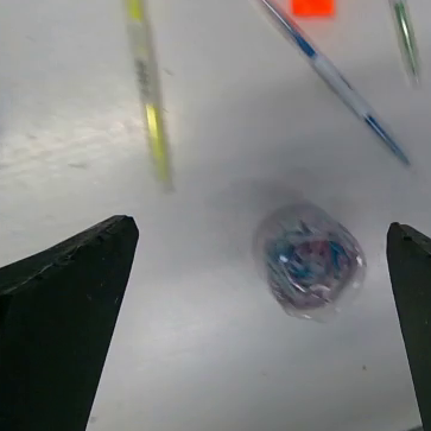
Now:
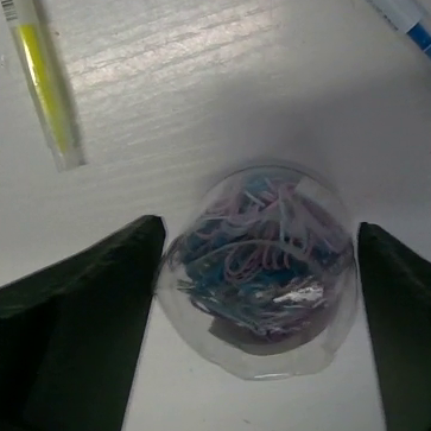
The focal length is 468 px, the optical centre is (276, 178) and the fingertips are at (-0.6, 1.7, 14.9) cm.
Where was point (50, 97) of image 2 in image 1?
[160, 148]
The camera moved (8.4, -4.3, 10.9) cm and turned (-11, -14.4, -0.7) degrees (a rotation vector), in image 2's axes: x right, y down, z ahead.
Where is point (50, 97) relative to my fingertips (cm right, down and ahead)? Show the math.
Same point in image 1: (160, 148)
Lens distortion: small
Corrected for the turn = (160, 148) rotated by (11, 14.4, 0.7) degrees = (279, 57)
Disparity in x = 279 - 50 = 229 px
Pixels from centre = 279 - 276 = 3 px
Depth = (focal length × move right - pixels from centre × move ahead) / disparity = (468 × 8.4 - 3 × 10.9) / 229 = (3931.2 - 32.7) / 229 = 3898.5 / 229 = 17.0 cm
Right of the camera = (x - centre x) × depth / focal length = (50 - 276) × 17.0 / 468 = -8.2 cm
Down from the camera = (y - centre y) × depth / focal length = (97 - 178) × 17.0 / 468 = -2.9 cm
Offset = (right, down, depth) - fingertips = (-8.2, -2.9, 17.0) - (-0.6, 1.7, 14.9) = (-7.6, -4.6, 2.1) cm
Would the fingertips close on that exact spot? no
